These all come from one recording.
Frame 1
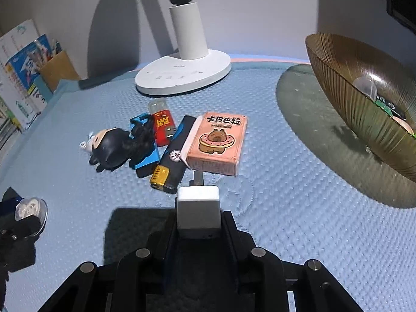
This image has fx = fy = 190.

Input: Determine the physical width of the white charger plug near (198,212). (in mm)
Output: ~26 mm.
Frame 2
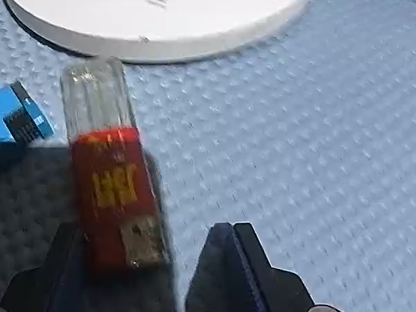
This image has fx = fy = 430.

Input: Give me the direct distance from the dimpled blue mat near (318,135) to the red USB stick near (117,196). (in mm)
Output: ~73 mm.
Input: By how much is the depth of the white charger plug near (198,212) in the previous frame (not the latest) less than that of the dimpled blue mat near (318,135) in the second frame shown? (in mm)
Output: 33 mm.
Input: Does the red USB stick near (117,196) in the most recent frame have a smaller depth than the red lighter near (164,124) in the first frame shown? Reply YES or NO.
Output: YES.
